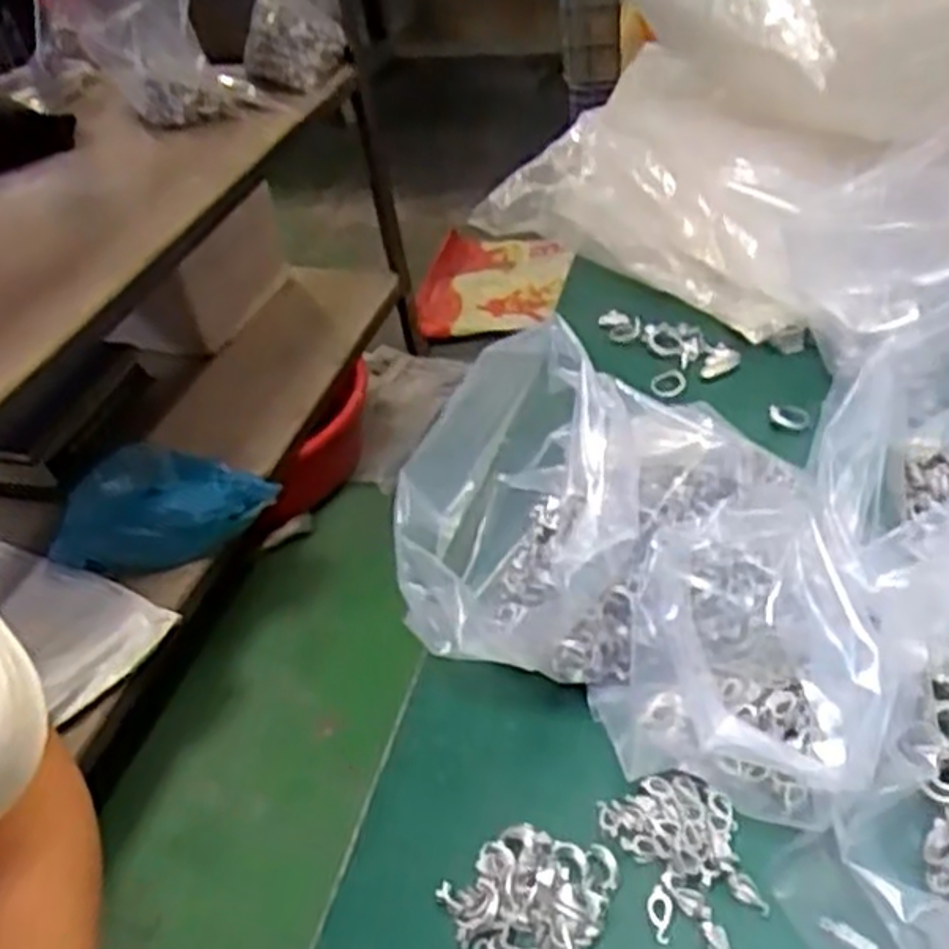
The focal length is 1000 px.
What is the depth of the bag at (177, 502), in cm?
133.4
